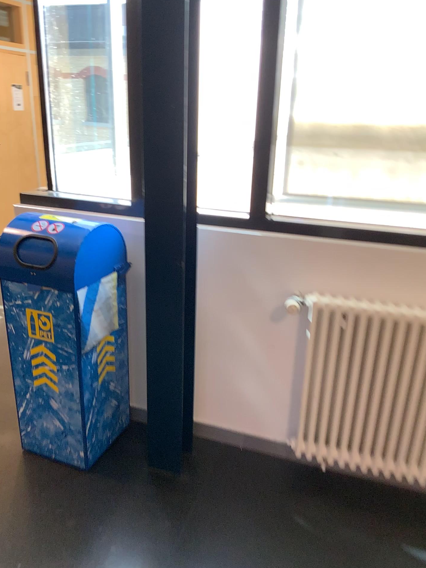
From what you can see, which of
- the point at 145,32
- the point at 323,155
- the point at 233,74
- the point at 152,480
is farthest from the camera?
the point at 152,480

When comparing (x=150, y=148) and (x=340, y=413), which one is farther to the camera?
(x=340, y=413)

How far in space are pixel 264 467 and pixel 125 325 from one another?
91 centimetres

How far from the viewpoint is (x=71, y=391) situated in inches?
78.9

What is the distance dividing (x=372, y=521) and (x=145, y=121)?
1768 mm

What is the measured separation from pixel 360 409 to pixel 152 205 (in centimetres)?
117

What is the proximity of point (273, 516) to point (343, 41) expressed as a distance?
1.88 m

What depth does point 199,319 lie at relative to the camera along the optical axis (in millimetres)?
2145

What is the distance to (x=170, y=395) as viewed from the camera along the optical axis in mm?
1990

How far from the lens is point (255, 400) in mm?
2201

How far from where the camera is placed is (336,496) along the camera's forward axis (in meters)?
2.04

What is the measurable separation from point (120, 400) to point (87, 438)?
12.2 inches

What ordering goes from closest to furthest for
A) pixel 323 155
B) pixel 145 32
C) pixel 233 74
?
pixel 145 32 → pixel 233 74 → pixel 323 155

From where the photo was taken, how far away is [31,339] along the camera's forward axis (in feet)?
6.60

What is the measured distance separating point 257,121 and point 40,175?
114cm

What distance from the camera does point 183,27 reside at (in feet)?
5.33

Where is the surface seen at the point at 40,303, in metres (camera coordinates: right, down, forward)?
(-0.69, 0.08, 1.91)

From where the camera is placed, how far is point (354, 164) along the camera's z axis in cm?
193

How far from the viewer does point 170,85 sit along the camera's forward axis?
159 cm

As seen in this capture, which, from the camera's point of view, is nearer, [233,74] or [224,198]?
[233,74]

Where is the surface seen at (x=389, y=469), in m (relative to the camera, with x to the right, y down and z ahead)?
(0.72, 0.75, 1.94)

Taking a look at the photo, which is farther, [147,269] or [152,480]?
[152,480]

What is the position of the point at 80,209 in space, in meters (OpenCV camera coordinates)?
(-0.61, -0.35, 2.20)
